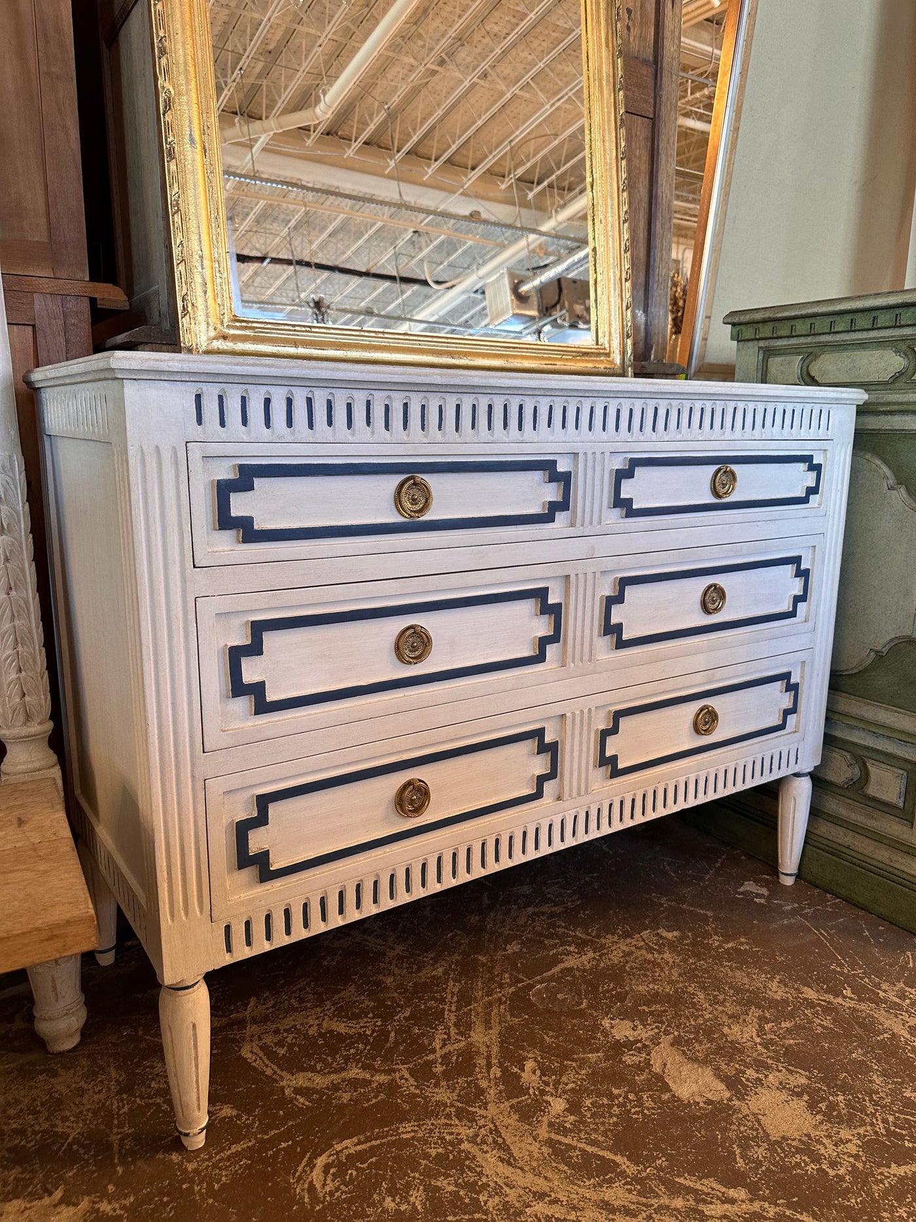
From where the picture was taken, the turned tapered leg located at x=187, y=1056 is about 5 ft away.
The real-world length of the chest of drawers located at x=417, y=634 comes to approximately 3 ft.
